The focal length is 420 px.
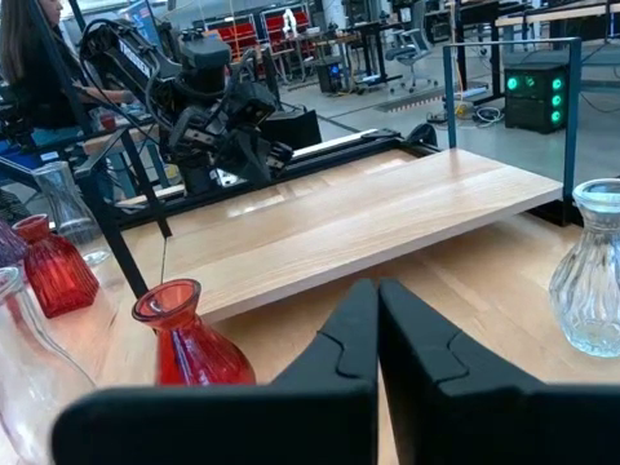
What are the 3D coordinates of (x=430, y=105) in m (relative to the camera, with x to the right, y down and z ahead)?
(1.429, -1.502, 4.888)

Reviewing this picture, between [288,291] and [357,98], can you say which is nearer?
[288,291]

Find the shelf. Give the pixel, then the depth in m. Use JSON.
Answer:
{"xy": [354, 213], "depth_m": 0.439}

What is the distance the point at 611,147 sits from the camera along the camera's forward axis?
274.9 cm

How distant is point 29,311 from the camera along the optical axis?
246 mm

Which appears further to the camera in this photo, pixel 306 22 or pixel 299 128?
pixel 306 22

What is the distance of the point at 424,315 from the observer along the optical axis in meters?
0.082

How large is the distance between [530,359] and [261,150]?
1.347ft

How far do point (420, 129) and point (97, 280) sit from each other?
571 mm

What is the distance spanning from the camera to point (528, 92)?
3443 mm

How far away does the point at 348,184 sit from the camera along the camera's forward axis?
0.520 m

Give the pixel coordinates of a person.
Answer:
(31, 65)

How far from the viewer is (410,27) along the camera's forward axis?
474.0 centimetres

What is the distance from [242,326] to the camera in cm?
38.4

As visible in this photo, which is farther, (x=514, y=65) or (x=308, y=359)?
(x=514, y=65)

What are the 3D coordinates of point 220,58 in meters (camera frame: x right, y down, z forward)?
(-0.115, -0.223, 0.542)

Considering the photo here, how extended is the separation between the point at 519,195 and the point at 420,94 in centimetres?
508.3

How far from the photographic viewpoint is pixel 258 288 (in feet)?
1.151

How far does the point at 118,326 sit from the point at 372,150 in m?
0.561
